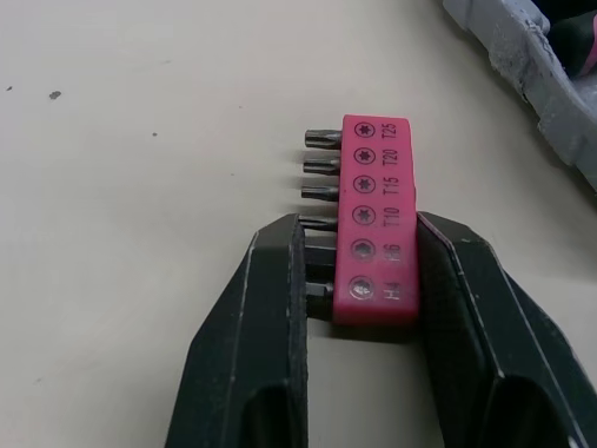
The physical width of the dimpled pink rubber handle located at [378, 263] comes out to 1.6 cm.
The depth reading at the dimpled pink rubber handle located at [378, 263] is 8.7 cm.
